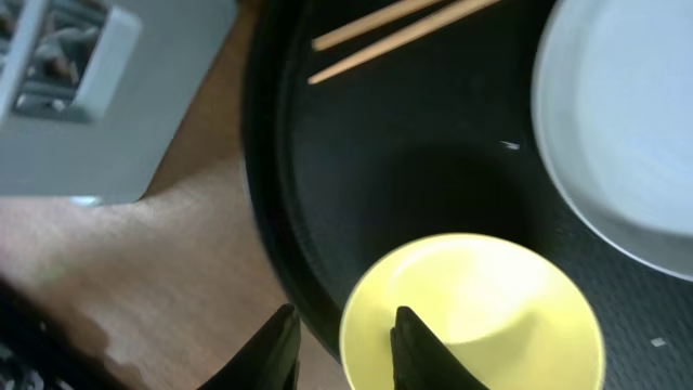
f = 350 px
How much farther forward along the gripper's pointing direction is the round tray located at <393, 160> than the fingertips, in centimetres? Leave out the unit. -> 13.0
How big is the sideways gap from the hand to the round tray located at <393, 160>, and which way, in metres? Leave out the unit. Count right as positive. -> +0.029
